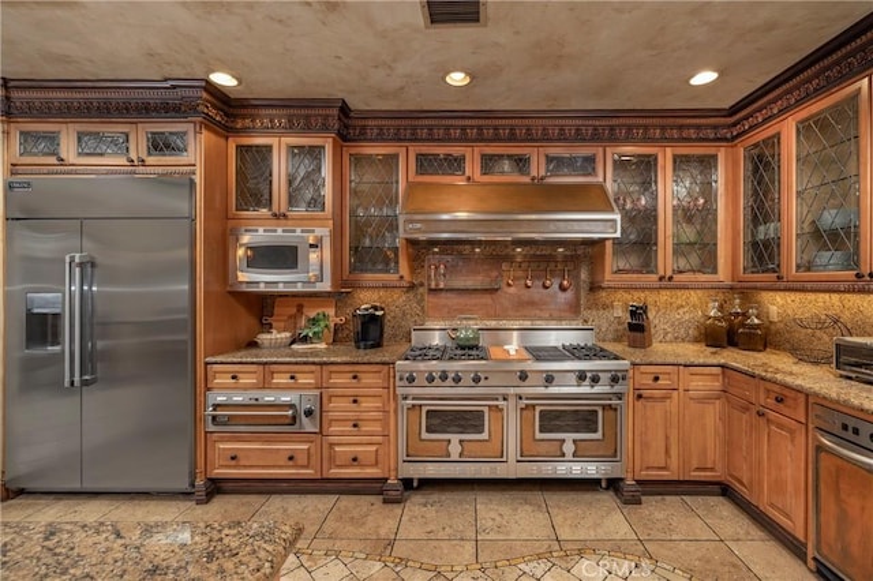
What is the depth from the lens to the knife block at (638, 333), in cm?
307.8
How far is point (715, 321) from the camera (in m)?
3.115
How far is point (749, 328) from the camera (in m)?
2.939
